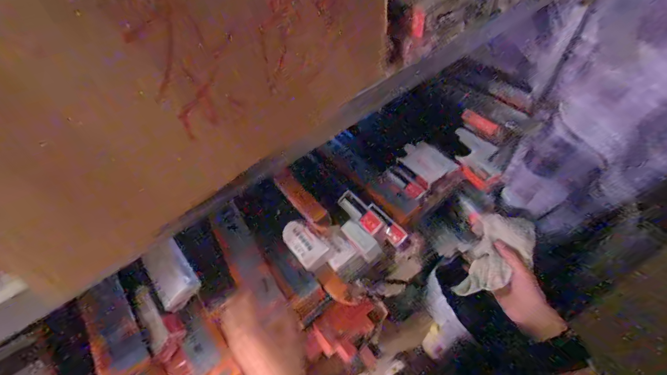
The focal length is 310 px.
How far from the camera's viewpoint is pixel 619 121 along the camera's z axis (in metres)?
0.558

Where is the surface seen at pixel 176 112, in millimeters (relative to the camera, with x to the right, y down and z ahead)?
(-219, -105, 428)

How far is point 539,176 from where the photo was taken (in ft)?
2.418

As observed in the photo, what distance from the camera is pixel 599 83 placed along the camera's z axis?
550 millimetres

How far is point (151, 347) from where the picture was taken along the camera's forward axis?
0.367 metres

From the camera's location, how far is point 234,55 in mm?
461

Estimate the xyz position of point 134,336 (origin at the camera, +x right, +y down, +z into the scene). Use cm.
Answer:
(-23.8, 17.8, 36.6)

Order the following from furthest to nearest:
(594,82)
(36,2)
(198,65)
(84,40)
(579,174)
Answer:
(579,174) → (594,82) → (198,65) → (84,40) → (36,2)

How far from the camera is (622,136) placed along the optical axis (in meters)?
0.561

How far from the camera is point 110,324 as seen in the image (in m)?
0.361

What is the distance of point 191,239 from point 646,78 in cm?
76.5

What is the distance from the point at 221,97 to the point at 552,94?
2.027ft

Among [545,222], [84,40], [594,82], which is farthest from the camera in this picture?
[545,222]

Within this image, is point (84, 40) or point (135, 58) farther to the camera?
point (135, 58)

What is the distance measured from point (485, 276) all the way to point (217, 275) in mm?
377

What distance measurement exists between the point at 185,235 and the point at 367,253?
256mm

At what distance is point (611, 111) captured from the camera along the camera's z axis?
1.844ft

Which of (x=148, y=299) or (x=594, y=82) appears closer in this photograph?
(x=148, y=299)

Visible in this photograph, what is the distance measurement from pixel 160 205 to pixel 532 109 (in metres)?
0.717

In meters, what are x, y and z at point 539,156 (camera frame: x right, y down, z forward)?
(0.474, -0.071, 0.705)

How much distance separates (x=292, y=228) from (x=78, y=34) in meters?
0.344

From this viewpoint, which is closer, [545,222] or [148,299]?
[148,299]

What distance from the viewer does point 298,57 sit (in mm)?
495
